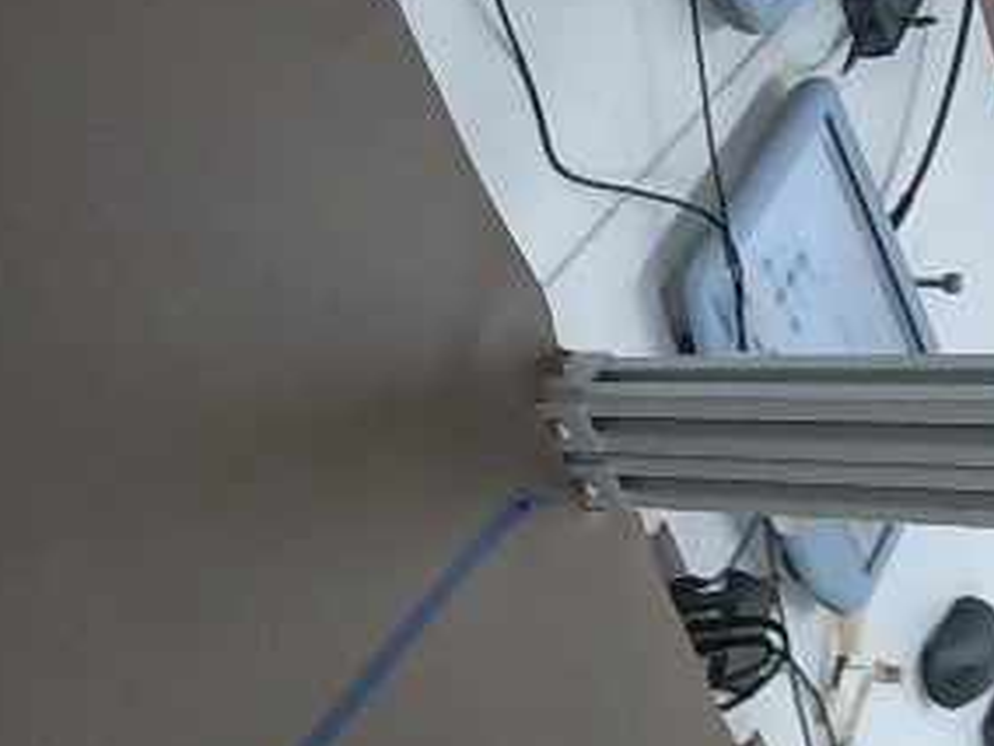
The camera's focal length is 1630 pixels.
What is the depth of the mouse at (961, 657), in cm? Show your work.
Physical size ≈ 9.0 cm
Opposite edges: (938, 705), (988, 604)
Size in the image = √((988 − 938)² + (705 − 604)²) = 113 px
Distance from the camera = focal length × physical size ÷ size in the image = 1630 × 9.0 ÷ 113 = 129.8 cm
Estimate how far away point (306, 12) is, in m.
0.56
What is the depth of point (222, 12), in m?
0.54
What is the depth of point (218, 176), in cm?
53.7
